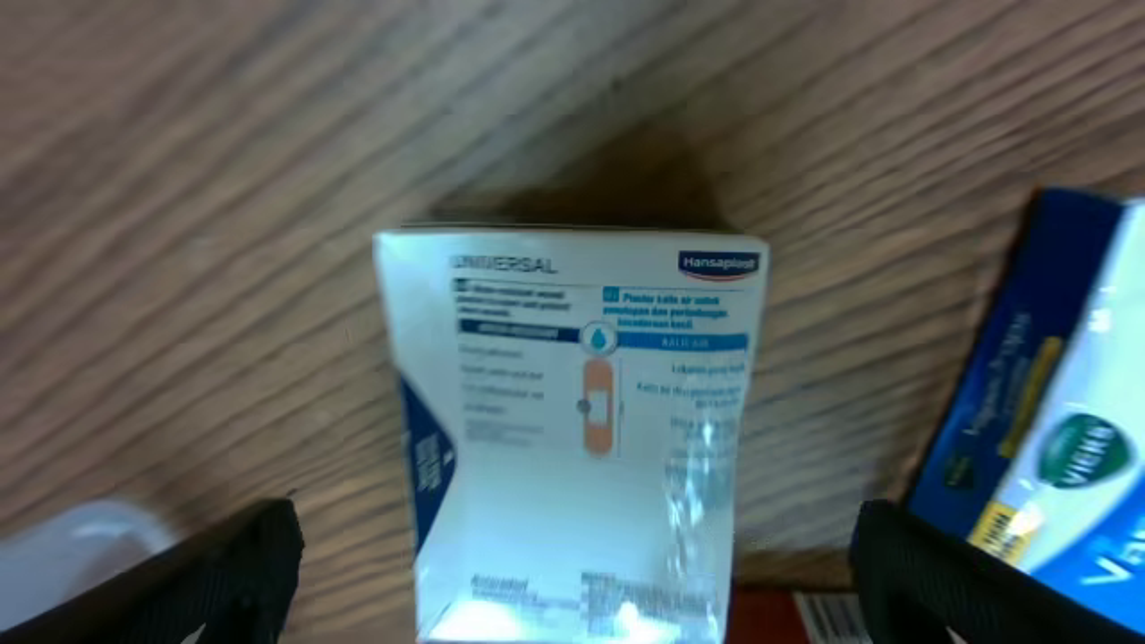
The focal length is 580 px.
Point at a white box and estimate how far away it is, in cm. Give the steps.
Location: (575, 333)
Edge pixels: (407, 435), (736, 435)
Apparent size = 736 - 407 = 329 px
True size ≈ 7.4 cm
Distance from the camera = focal length · true size / apparent size = 580 · 7.4 / 329 = 13.0 cm
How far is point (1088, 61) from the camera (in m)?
0.136
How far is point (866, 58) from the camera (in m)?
0.137
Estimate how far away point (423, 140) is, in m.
0.147
